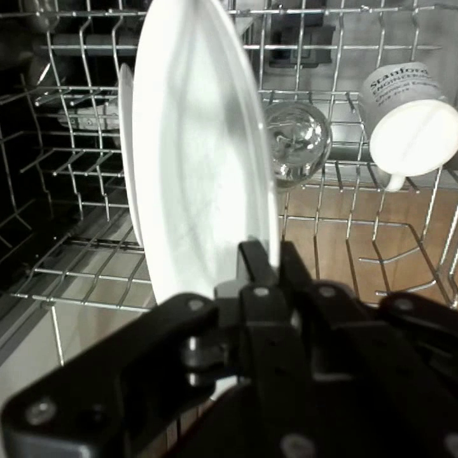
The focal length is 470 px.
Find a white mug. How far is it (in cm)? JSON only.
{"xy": [413, 123], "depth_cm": 42.7}
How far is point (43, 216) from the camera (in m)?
0.68
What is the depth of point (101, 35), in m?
0.55
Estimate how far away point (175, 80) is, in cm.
18.5
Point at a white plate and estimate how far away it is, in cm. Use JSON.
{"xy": [204, 179], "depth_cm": 18.9}
